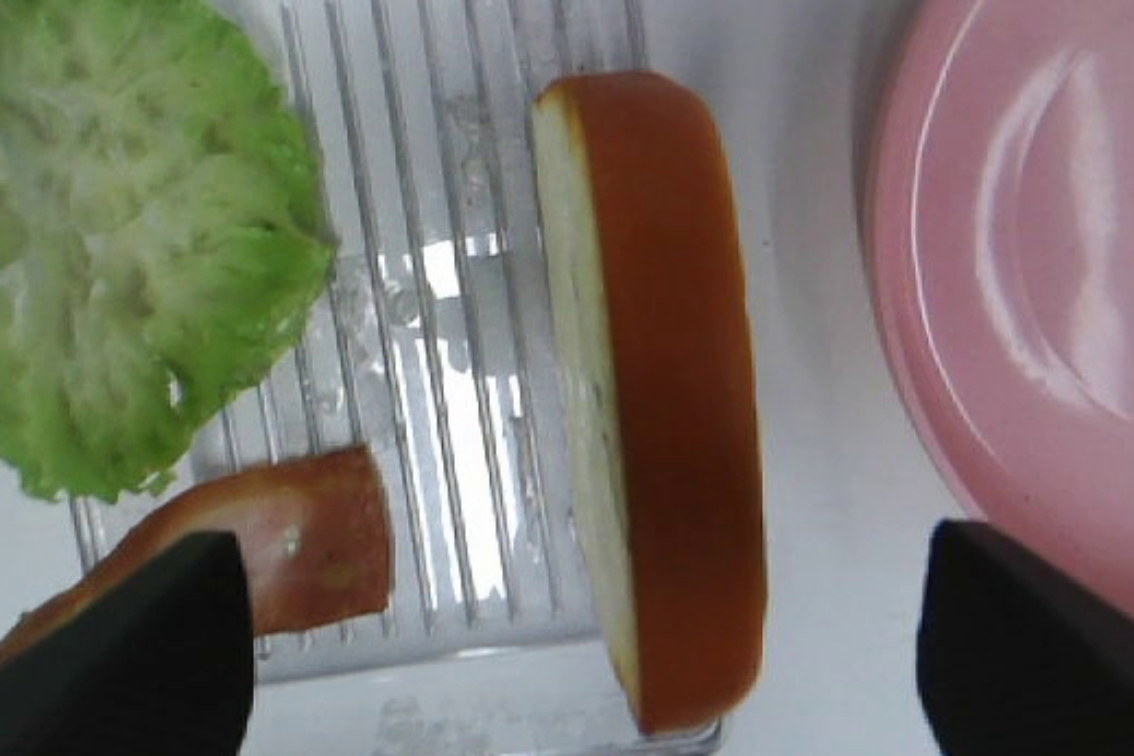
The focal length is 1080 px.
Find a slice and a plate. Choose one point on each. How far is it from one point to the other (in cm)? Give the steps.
Slice: at (645, 274), depth: about 13.5 cm
Plate: at (1078, 186), depth: about 26.6 cm
Offset in the image plane: about 11.7 cm
Depth offset = 26.6 - 13.5 = 13.1 cm
Straight-line distance = sqrt(offset in the image plane^2 + depth offset^2) = sqrt(11.7^2 + 13.1^2) = 17.6 cm
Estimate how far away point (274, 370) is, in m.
0.275
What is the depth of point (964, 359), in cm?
26.8
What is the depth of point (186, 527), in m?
0.263
